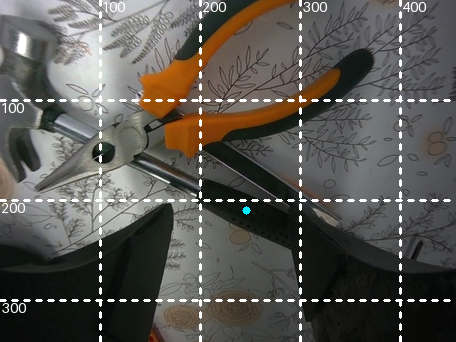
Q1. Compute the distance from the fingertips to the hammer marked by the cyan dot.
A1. The hammer marked by the cyan dot is 0.4 inches away.

